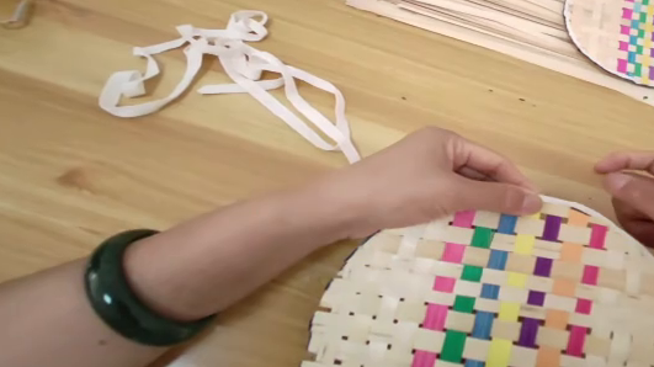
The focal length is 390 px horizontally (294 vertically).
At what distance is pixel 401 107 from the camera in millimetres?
311

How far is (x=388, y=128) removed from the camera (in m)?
0.305

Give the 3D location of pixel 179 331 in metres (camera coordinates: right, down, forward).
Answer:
(-0.054, 0.076, 0.228)

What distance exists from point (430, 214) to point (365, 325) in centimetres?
8.7

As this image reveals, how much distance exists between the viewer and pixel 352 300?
0.243m

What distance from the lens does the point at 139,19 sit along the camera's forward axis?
347 millimetres

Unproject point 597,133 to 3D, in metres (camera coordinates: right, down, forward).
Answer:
(0.229, -0.047, 0.291)

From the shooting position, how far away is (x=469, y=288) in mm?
226

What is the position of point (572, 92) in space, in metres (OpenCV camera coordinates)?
(0.221, -0.102, 0.305)

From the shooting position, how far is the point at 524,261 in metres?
0.217

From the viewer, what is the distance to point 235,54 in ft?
1.064

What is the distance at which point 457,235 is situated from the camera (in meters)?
0.228

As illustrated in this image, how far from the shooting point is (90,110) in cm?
32.2

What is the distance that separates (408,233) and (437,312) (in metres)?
0.052
